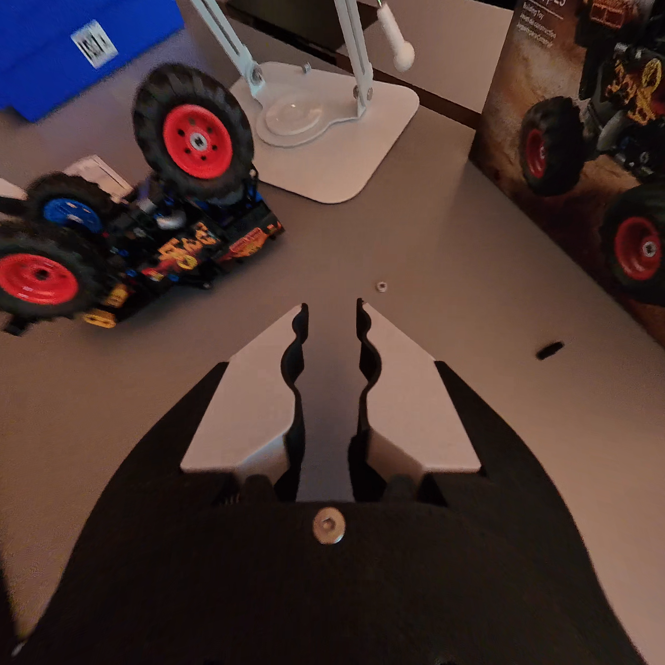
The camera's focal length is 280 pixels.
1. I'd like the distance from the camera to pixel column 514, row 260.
Depth: 21.1 centimeters.
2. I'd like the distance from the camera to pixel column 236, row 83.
It's about 34.2 centimeters away.
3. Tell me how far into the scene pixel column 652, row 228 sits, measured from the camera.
Pixel column 652, row 228 sits about 15.1 centimeters away.
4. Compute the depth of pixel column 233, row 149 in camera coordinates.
It's roughly 15.7 centimeters from the lens.
